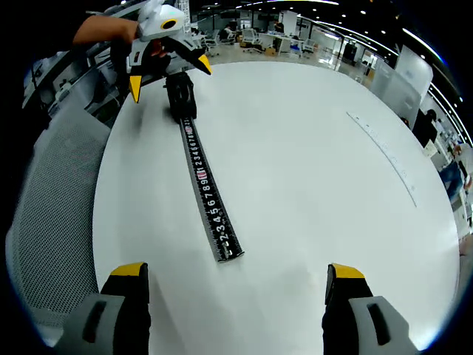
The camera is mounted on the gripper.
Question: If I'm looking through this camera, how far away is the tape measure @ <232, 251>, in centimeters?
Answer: Around 14.7 centimeters.

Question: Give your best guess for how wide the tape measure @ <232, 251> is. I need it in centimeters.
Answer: About 2.7 centimeters across.

